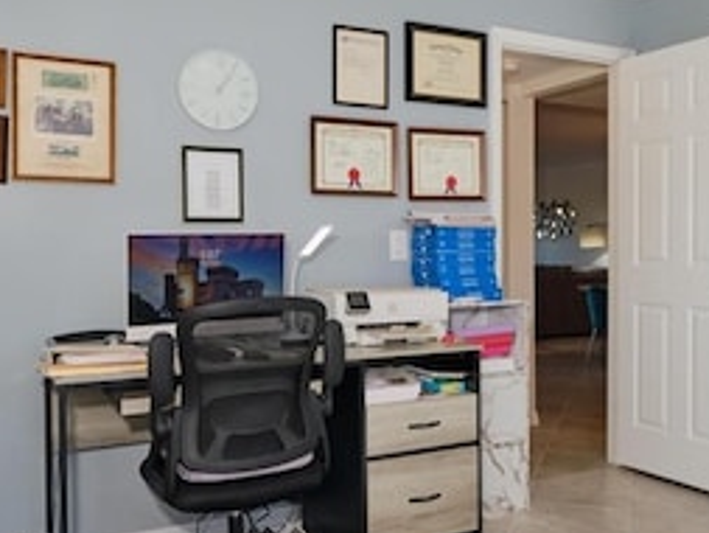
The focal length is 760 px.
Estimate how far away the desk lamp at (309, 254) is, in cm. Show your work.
Edge pixels: (331, 223), (288, 294)
Actual size ≈ 33.2 cm
Size in pixels = √((331 − 288)² + (294 − 223)²) = 83 px
Distance from the camera = focal length × actual size / size in pixels = 760 × 33.2 / 83 = 304.0 cm
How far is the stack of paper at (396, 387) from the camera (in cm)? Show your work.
Edge pixels: (364, 389), (421, 383)
Actual size ≈ 20.3 cm
Size in pixels = √((421 − 364)² + (389 − 383)²) = 57 px
Distance from the camera = focal length × actual size / size in pixels = 760 × 20.3 / 57 = 270.7 cm
